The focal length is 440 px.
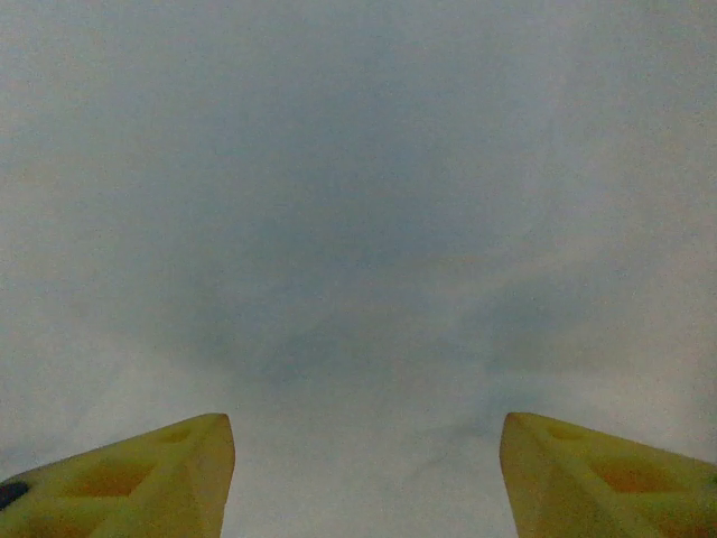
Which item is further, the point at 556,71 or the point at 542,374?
the point at 542,374

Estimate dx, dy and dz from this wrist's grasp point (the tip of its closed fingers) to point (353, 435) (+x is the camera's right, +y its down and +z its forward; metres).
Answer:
(-0.003, 0.004, 0.012)

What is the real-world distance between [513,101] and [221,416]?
3.19 inches

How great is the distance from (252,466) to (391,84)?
0.318 ft

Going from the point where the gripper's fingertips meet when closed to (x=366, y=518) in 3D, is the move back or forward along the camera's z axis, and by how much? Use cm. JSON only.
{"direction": "forward", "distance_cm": 1.8}

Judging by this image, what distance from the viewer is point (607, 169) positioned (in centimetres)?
7.8

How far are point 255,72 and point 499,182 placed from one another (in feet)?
0.16

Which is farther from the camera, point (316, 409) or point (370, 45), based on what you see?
point (316, 409)

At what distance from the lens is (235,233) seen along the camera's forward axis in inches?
3.55

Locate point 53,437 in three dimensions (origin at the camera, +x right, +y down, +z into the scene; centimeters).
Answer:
(-8.4, 4.5, 11.9)

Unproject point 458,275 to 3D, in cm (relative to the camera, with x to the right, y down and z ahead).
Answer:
(2.0, 0.0, 8.9)

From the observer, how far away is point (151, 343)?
103 millimetres

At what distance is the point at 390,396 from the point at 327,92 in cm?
6.5

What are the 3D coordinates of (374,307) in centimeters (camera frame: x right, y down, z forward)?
(0.3, 0.7, 9.3)

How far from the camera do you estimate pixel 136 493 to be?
0.06 m

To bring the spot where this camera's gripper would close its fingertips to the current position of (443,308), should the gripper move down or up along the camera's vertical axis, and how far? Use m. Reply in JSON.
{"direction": "up", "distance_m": 0.027}

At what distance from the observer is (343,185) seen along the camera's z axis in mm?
84

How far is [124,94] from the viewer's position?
8.2cm

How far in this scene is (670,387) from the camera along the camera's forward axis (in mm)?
91

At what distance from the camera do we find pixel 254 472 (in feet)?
0.37

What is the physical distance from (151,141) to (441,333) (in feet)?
0.23

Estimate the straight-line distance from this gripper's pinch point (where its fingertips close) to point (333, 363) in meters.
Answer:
0.02

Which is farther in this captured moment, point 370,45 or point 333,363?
point 333,363

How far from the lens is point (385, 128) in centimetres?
8.0
